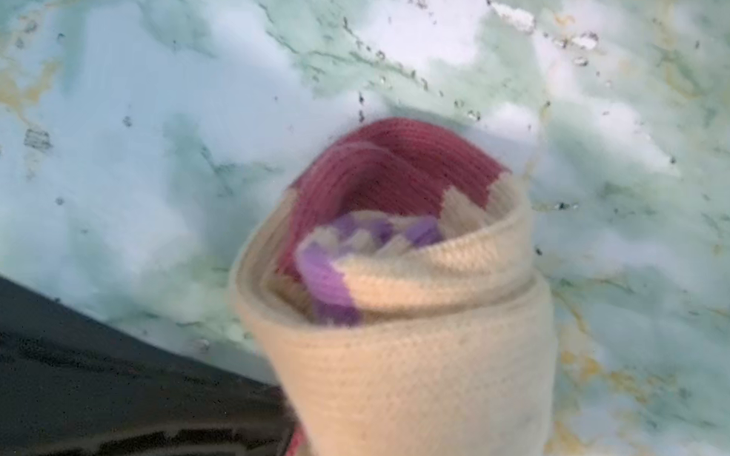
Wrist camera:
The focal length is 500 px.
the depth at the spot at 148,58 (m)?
The depth is 0.148 meters.
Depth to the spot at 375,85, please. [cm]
Its depth is about 12.7 centimeters.
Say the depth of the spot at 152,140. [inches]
5.9 inches.
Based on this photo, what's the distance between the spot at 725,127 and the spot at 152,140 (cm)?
About 14.7 centimeters apart.
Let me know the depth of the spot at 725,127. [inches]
It's 4.0 inches away.
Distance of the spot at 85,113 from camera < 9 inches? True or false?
True.
